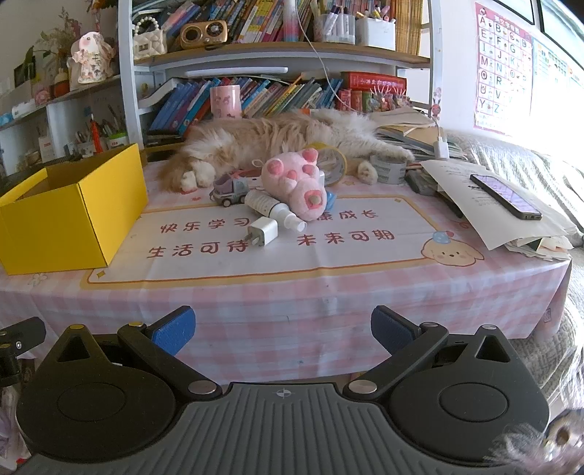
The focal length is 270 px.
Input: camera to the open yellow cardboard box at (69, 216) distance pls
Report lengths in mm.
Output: 252
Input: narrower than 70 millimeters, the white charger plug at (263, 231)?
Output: yes
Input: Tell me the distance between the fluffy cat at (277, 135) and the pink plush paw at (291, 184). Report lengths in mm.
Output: 269
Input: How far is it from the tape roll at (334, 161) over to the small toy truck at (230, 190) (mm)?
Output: 201
